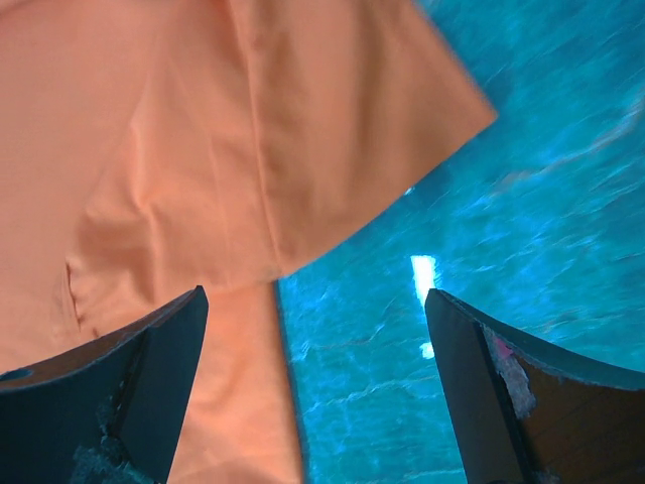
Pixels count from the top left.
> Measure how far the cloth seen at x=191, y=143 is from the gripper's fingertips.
I'd put it at 12.5 cm.
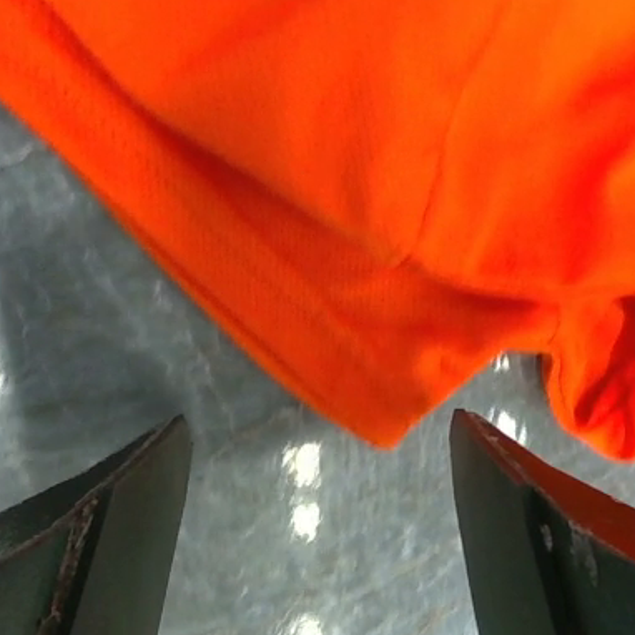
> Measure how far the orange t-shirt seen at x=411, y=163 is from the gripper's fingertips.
I'd put it at 6.2 cm.
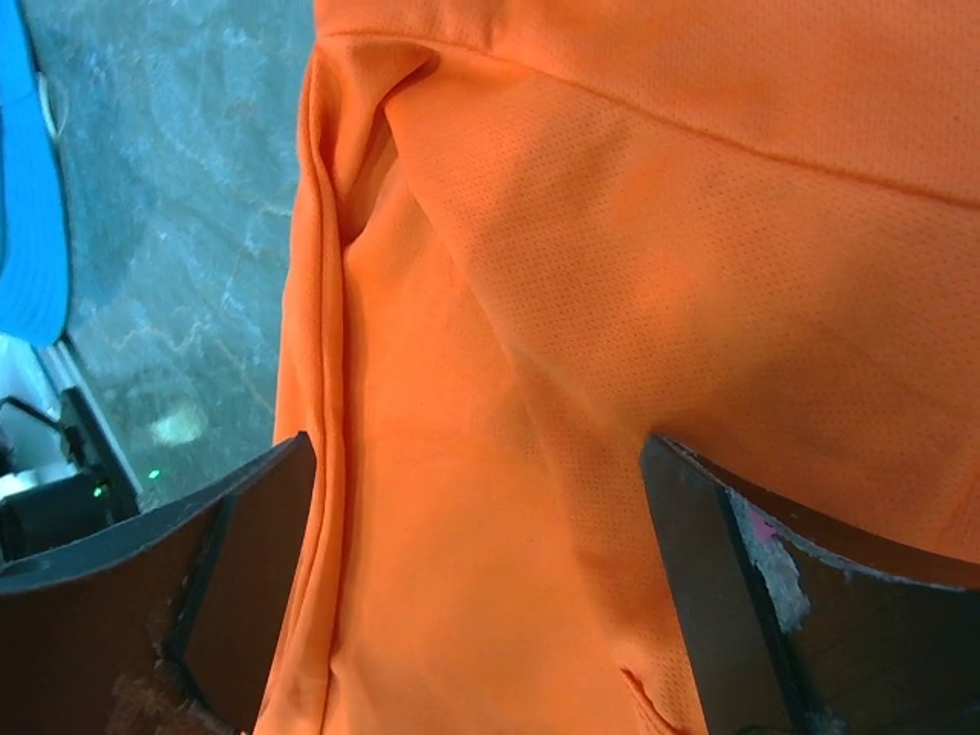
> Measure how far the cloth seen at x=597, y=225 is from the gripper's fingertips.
I'd put it at 6.2 cm.
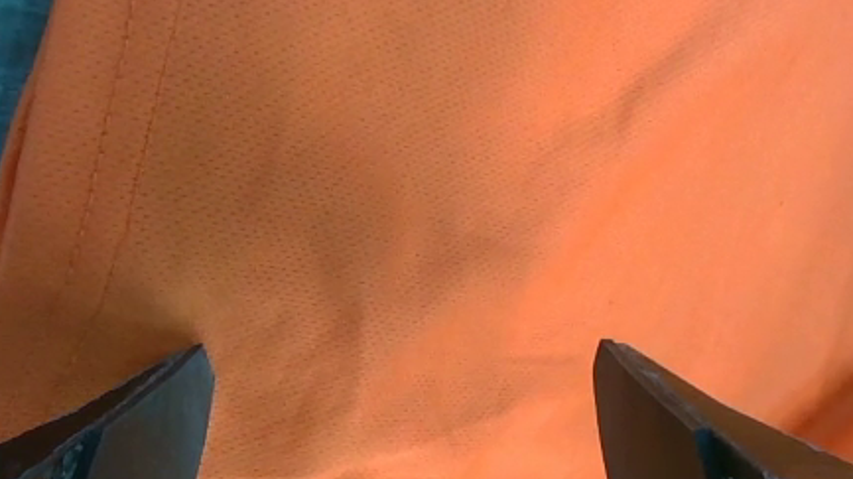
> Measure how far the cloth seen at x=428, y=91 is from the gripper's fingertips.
I'd put it at 5.5 cm.
